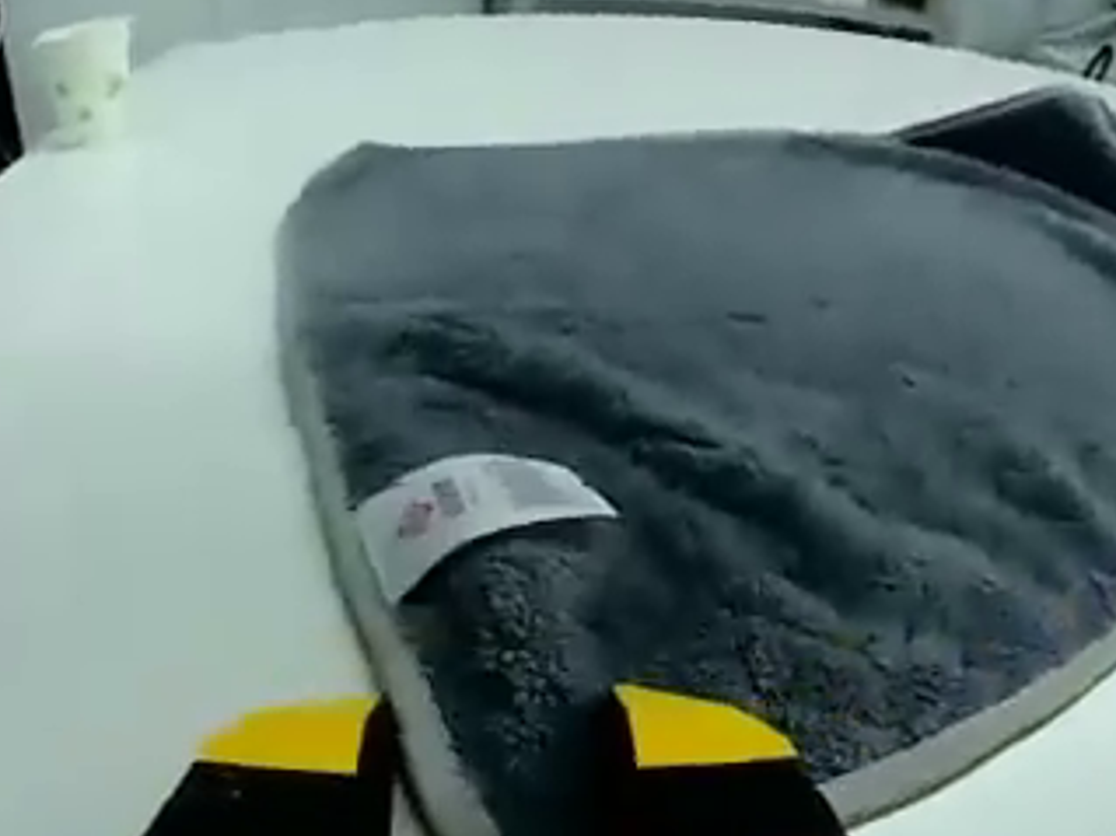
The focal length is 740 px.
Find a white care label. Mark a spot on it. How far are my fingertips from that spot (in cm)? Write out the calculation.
Where the fingertips would meet: at (467, 656), depth: about 12.4 cm
White care label: at (477, 515), depth: about 15.5 cm
Forward = object depth - fingertip depth = 15.5 - 12.4 = 3.1 cm
Right of the fingertips: about 0.2 cm
Down from the fingertips: about -2.0 cm
Total distance = sqrt(forward^2 + right^2 + down^2) = sqrt(3.1^2 + 0.2^2 + (-2.0)^2) = 3.7 cm
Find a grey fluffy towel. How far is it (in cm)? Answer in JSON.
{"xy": [858, 407], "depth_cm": 18.4}
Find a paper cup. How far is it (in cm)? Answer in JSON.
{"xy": [78, 78], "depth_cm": 42.7}
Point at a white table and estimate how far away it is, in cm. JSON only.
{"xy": [15, 550], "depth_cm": 15.4}
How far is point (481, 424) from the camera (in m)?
0.182
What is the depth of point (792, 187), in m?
0.304
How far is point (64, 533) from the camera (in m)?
0.160
